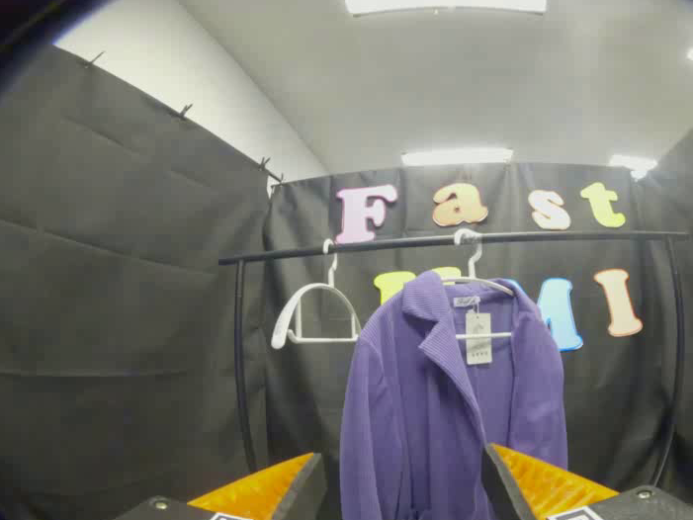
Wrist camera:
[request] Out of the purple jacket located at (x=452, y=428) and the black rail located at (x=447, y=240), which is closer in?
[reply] The purple jacket.
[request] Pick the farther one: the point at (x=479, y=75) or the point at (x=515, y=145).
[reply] The point at (x=515, y=145).
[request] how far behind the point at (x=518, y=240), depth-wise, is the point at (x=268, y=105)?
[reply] Approx. 183.0 centimetres.
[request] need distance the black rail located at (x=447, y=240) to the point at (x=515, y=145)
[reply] Approx. 271.7 centimetres.
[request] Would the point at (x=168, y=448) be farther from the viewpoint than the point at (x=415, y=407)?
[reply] Yes.
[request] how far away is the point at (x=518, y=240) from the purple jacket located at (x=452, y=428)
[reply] Approx. 39.4 centimetres.
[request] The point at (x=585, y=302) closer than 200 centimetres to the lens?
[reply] Yes.
